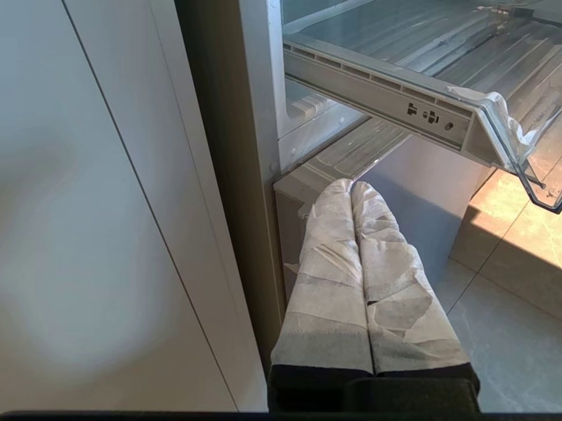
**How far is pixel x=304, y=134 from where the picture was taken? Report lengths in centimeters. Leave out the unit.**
41.0

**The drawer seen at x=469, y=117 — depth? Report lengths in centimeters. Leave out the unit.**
27.5

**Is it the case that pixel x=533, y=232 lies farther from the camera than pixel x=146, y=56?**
yes

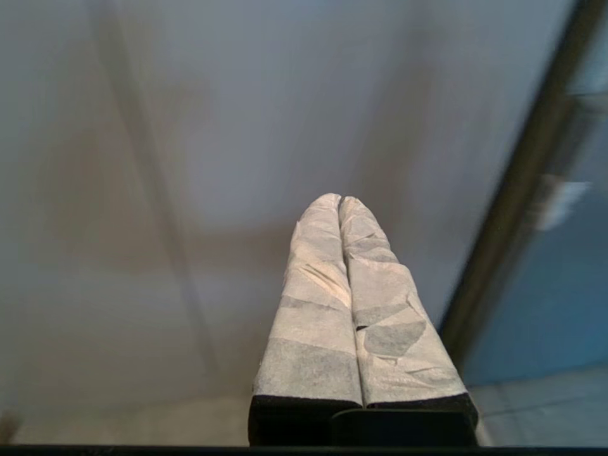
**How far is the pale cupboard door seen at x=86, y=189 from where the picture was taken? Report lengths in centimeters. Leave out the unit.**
55.4

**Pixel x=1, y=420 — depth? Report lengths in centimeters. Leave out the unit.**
92.9

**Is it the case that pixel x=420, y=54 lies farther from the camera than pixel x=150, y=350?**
no

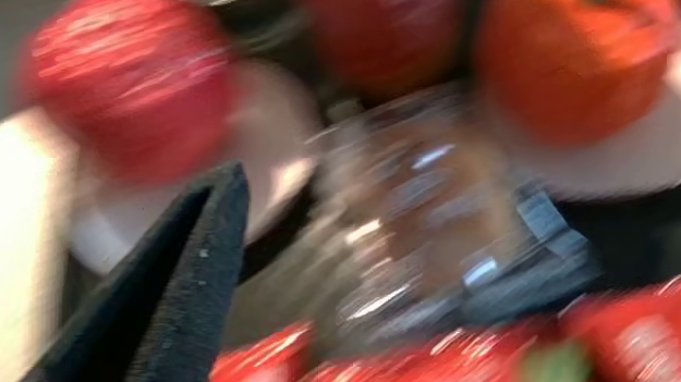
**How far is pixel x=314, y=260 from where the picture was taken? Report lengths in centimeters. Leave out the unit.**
27.1

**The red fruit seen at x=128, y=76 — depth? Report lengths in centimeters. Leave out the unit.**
26.0

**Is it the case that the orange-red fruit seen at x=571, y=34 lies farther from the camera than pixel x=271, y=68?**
no

